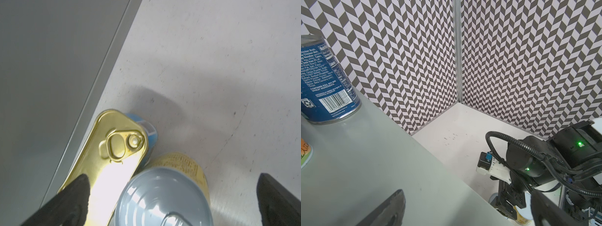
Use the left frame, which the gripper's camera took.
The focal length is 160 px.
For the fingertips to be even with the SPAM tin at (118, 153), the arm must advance 4.5 centimeters.
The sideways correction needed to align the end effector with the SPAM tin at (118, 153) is 4.5 centimeters to the left.
